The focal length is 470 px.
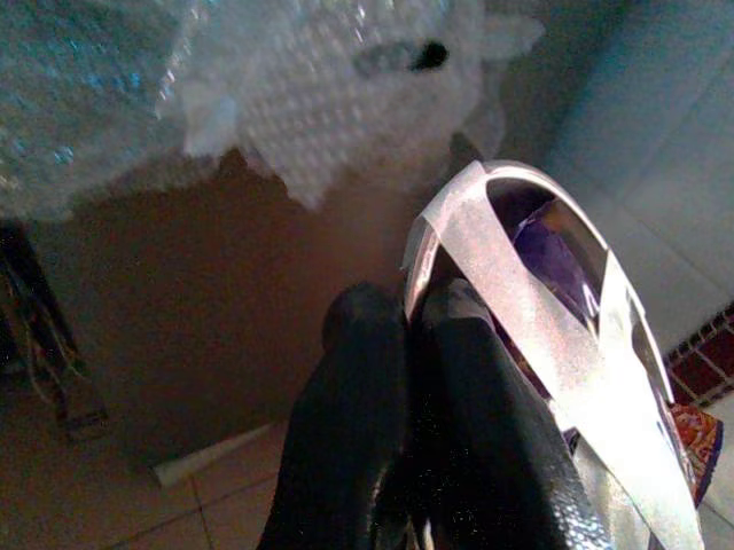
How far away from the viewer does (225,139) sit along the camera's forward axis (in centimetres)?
27.2

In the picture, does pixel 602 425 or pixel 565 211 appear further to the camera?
pixel 565 211

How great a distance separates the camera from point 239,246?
1.314 feet

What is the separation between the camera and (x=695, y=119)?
459 mm

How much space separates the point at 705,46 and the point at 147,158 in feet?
1.630

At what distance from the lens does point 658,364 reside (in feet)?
0.606

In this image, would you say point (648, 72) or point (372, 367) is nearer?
point (372, 367)

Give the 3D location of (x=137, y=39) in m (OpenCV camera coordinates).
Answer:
(-0.114, -0.115, 0.231)

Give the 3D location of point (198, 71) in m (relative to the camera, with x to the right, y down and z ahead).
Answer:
(-0.087, -0.103, 0.241)

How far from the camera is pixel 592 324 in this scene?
0.143 metres

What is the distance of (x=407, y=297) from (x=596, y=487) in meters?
0.070

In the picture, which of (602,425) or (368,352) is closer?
(368,352)

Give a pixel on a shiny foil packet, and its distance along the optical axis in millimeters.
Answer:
(551,322), 121 millimeters

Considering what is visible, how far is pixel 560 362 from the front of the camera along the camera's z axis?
0.381 feet

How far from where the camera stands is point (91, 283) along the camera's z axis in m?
0.369

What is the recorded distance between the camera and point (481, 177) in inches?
4.81

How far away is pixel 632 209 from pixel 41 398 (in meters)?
0.881

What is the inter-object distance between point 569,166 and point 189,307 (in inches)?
18.87
